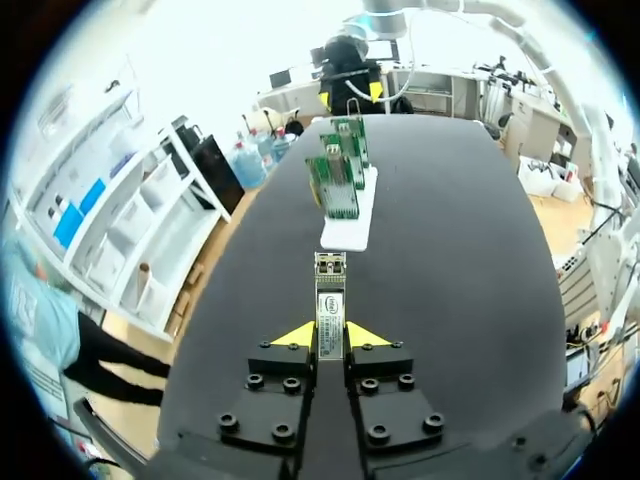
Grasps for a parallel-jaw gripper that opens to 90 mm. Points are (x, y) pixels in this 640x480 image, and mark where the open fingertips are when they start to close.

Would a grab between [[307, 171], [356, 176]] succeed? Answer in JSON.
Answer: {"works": true}

